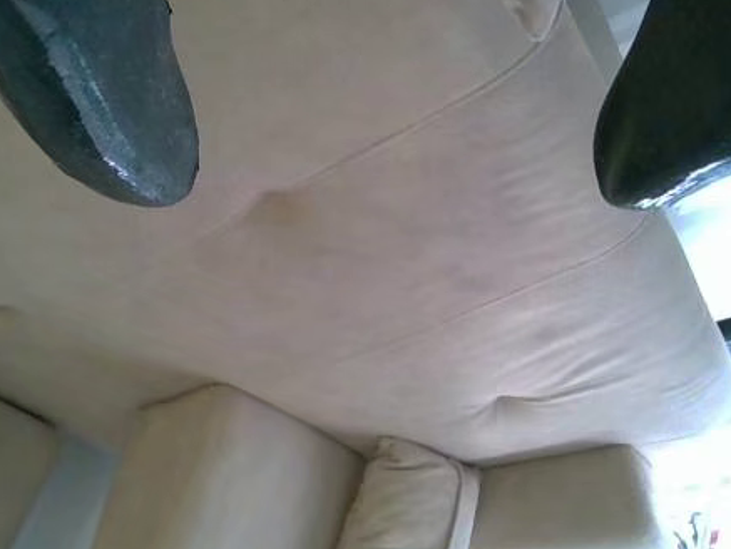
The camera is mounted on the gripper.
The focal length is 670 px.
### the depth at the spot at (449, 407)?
approximately 99.4 cm

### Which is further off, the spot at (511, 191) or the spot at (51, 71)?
the spot at (511, 191)

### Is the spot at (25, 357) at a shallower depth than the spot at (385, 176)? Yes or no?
no

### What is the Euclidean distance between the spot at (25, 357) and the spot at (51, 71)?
approximately 98.6 cm

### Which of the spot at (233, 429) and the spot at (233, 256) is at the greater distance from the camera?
the spot at (233, 429)

